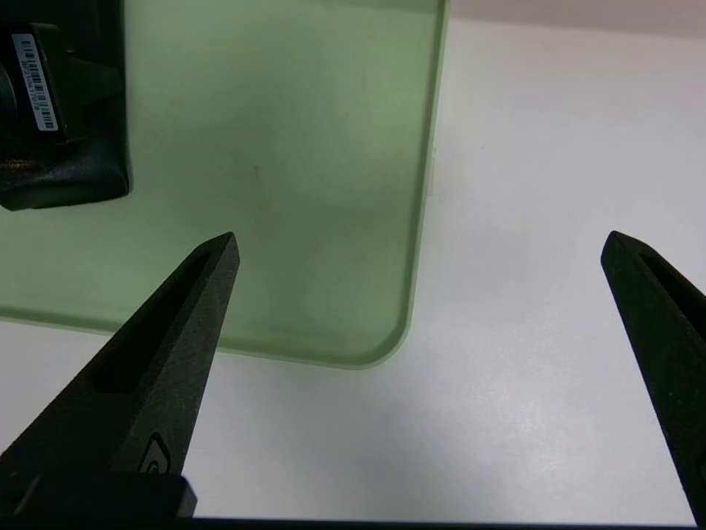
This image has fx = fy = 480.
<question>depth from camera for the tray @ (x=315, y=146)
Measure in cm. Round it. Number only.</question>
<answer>31</answer>
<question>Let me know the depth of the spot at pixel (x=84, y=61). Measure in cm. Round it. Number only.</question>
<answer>28</answer>
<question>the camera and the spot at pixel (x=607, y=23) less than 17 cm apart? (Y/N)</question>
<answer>N.</answer>
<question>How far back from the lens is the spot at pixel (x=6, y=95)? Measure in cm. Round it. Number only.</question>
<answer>23</answer>
